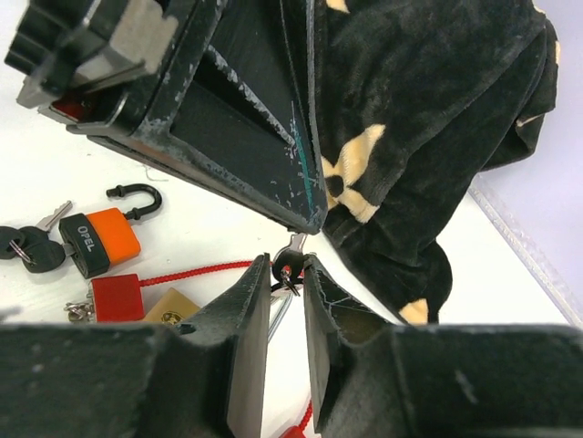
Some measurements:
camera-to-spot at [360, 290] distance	37.9cm.
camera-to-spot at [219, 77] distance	8.4cm.
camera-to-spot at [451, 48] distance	32.6cm.
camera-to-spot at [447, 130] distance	34.5cm.
